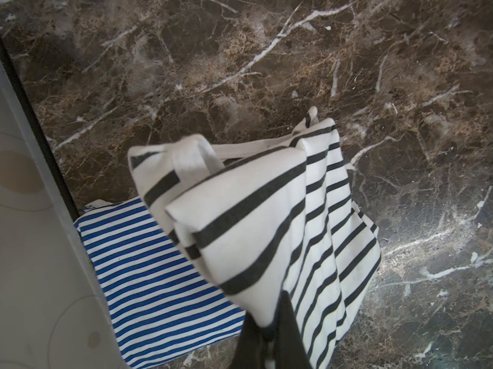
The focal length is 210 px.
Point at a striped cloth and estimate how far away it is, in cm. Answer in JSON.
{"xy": [171, 313], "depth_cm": 21.8}
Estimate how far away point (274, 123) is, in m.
0.24
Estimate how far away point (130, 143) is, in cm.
24.7
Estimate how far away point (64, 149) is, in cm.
24.8
